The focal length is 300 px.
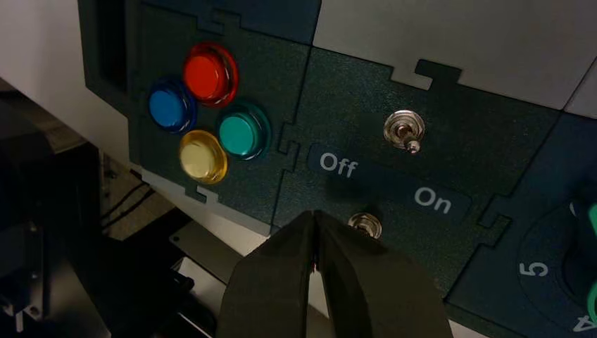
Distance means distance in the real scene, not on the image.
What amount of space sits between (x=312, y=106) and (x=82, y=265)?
0.238m

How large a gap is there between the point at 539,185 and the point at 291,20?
0.126 m

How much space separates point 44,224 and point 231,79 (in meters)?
0.199

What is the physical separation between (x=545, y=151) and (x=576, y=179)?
0.051ft

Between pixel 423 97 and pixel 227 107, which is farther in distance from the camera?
pixel 227 107

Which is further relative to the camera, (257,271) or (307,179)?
(307,179)

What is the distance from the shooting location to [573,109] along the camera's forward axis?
0.107 meters

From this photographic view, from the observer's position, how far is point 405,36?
12.0 cm

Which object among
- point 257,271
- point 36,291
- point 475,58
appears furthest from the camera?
point 36,291

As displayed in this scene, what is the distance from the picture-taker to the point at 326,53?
0.440ft

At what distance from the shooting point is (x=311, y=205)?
163 millimetres

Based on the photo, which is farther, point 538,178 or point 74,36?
point 74,36

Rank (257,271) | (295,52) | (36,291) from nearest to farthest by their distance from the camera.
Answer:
(257,271) < (295,52) < (36,291)

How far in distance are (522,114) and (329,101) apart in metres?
0.077

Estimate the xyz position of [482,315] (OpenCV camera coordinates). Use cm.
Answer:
(9.2, 7.3, 14.6)

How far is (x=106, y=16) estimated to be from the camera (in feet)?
0.569

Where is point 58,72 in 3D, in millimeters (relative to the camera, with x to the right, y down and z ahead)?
(-263, -105, 328)

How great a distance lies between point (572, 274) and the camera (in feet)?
0.404

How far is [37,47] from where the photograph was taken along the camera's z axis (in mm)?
329

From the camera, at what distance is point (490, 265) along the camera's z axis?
137 mm

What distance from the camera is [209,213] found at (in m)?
0.311

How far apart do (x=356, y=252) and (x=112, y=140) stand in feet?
1.090

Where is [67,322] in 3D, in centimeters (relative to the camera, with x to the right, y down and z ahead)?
(-20.5, 13.9, 26.6)
